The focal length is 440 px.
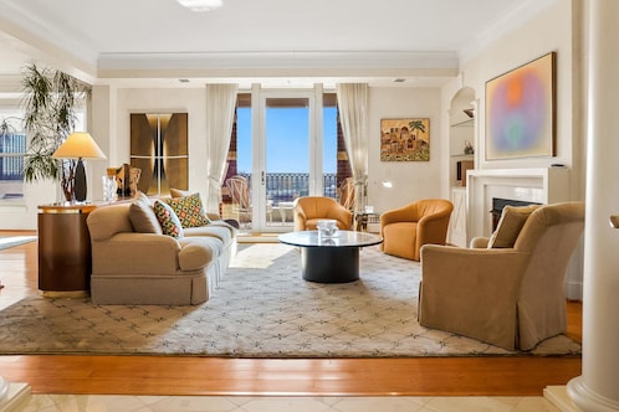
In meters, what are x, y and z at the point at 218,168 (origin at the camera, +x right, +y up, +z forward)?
(-1.58, 0.66, 7.51)

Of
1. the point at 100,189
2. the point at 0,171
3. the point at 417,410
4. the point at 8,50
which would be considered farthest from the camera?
the point at 0,171

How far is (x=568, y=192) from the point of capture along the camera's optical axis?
164 inches

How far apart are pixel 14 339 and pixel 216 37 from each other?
4129mm

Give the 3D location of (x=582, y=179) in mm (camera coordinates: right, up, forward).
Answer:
(2423, 246, 4103)

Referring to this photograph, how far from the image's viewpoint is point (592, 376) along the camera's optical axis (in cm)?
212

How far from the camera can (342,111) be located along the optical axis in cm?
753

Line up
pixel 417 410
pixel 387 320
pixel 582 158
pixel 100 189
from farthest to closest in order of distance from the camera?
pixel 100 189
pixel 582 158
pixel 387 320
pixel 417 410

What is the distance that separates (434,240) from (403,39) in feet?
8.69

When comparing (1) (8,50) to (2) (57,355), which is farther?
(1) (8,50)

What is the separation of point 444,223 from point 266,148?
11.3 ft

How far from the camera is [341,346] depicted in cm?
293

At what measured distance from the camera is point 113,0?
430 centimetres

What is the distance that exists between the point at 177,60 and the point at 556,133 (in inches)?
196

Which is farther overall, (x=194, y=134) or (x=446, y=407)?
(x=194, y=134)

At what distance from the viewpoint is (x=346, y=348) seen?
2.91 meters

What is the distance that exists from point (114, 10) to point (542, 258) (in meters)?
4.65

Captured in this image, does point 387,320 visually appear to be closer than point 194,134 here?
Yes

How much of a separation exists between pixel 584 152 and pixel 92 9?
16.6ft

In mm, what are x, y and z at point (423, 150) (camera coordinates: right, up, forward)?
(1939, 959, 7683)

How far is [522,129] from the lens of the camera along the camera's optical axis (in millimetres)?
4835

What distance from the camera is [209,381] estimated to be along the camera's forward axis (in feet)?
8.06

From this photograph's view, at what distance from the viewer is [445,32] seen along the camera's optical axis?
5.60m
